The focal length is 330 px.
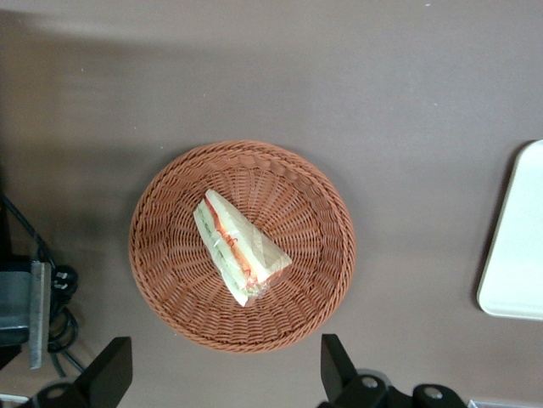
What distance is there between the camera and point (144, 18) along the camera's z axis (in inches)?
15.94

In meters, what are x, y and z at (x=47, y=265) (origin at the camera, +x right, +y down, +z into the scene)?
(-0.283, 0.072, 0.408)

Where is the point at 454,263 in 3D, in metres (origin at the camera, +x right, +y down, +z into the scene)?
(0.269, 0.082, 0.489)

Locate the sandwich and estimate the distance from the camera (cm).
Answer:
[238,246], 37.3 cm

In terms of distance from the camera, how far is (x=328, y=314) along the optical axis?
0.44 metres

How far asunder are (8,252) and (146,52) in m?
0.34

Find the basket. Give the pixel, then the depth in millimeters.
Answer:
(165, 191), 412 millimeters

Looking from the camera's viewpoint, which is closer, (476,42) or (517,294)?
(476,42)

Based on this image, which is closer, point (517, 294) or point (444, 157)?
point (444, 157)

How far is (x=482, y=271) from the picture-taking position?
49.2 centimetres

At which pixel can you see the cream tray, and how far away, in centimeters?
(517, 246), 47.8 centimeters

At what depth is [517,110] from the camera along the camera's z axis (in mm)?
435

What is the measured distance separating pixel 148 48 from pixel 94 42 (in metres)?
0.07

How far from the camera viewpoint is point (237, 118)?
434mm

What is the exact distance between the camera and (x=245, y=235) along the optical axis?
0.39 m

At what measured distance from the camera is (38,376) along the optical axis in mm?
532

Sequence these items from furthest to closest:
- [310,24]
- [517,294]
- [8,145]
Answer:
[517,294] → [8,145] → [310,24]

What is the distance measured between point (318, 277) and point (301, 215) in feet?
0.31

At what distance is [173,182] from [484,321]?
512 millimetres

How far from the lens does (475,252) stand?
19.07 inches
